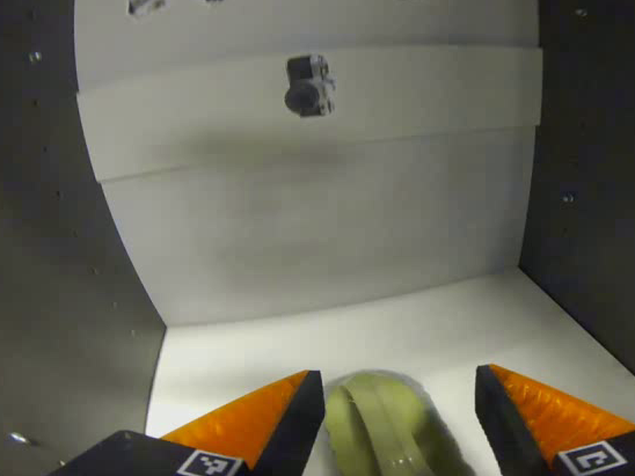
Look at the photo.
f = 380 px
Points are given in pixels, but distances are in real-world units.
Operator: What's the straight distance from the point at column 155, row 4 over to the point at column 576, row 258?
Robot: 41.0cm.
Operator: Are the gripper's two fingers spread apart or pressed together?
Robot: Spread apart
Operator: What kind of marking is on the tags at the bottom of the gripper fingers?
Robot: They have black-and-white square patterns that look like fiducial markers.
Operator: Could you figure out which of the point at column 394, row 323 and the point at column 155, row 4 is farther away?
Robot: The point at column 394, row 323.
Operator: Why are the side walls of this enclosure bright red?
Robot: They aren't red; they're dark grey.
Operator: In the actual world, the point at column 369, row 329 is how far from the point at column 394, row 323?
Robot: 2.3cm.
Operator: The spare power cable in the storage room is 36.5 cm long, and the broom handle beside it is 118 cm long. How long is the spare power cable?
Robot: The spare power cable is 36.5 cm long.
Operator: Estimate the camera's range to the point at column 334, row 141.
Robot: 27.7cm.
